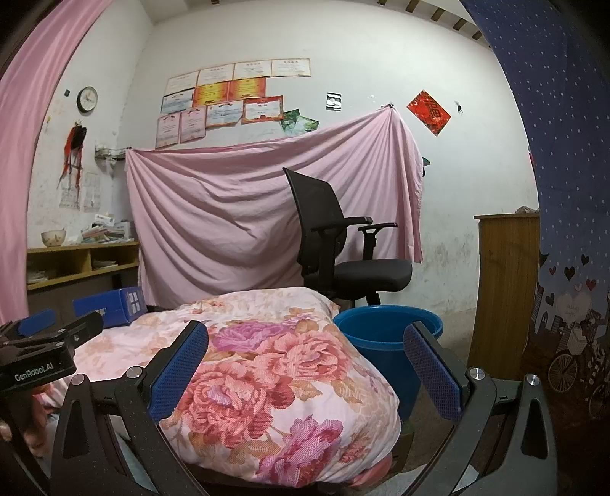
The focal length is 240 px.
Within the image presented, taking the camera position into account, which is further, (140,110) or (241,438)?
(140,110)

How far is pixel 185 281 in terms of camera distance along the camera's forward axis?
50.74 inches

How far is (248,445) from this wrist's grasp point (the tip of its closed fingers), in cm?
14.8

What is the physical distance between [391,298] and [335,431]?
1.429m

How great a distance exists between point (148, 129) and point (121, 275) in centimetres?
110.3

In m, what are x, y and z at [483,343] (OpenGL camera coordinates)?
(0.724, -0.355, -0.680)

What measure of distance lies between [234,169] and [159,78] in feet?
4.050

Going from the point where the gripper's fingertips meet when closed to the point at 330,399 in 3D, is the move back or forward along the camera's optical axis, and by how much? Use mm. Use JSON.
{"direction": "forward", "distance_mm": 77}

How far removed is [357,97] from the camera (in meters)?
1.371

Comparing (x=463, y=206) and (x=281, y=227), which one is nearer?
(x=281, y=227)

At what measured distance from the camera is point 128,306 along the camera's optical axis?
0.398m

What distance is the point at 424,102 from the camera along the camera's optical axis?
4.588 feet

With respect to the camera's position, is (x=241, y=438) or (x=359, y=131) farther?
(x=359, y=131)

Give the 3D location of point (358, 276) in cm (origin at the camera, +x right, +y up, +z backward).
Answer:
(20.8, -7.8, -84.8)

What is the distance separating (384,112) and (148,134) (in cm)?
172.8

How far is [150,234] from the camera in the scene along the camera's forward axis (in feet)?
4.104

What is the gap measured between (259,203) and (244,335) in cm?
106.3

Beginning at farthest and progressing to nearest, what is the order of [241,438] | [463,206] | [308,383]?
[463,206] → [308,383] → [241,438]

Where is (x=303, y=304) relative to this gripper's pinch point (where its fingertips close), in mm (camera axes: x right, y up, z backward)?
(2, -73, -382)

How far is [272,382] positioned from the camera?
0.757 feet

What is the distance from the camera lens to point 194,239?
1.291 m

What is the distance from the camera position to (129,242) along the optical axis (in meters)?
1.132

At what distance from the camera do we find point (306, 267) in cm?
114.6

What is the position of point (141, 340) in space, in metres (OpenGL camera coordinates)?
(-0.293, -0.156, -0.332)

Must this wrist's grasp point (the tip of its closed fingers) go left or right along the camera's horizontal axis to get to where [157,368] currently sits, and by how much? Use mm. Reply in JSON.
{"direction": "left", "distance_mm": 53}

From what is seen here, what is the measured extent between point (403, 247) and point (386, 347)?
111.8 cm

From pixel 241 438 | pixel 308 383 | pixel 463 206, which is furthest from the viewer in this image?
pixel 463 206
